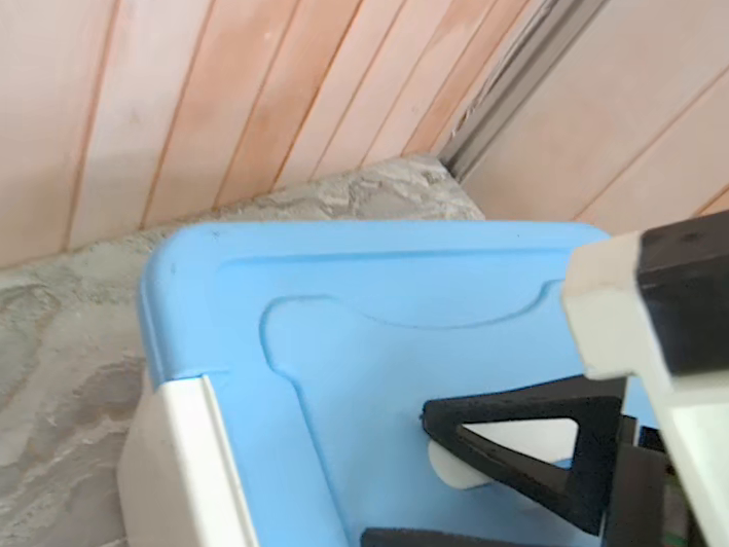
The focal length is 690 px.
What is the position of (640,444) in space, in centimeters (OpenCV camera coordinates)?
(9.9, 5.8, 27.6)

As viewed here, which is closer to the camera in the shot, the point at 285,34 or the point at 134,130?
the point at 134,130

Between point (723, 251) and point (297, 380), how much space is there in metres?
0.16

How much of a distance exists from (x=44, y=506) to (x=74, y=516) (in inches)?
0.69

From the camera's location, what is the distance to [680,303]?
18.7cm

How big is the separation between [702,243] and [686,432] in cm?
4.8

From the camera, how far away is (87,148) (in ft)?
1.36

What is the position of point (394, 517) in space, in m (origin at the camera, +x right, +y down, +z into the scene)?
(0.009, 0.088, 0.277)

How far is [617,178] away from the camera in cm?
73.9

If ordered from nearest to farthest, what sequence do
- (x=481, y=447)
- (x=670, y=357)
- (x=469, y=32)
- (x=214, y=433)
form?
1. (x=670, y=357)
2. (x=214, y=433)
3. (x=481, y=447)
4. (x=469, y=32)

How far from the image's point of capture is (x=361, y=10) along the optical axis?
0.51m

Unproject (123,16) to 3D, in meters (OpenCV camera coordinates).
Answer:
(-0.134, -0.132, 0.360)

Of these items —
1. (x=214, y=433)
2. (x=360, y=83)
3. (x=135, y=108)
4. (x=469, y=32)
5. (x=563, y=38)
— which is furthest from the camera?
(x=563, y=38)

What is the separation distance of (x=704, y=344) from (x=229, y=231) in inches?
7.46

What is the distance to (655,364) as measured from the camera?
0.642 ft

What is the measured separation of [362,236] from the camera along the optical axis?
351 millimetres

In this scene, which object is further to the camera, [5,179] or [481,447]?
[5,179]

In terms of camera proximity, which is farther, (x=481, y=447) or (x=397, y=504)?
(x=481, y=447)

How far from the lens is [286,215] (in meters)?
0.61

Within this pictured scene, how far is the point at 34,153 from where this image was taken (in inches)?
15.23

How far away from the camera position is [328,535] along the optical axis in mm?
258

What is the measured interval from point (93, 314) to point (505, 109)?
0.50 m

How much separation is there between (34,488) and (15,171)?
173 mm
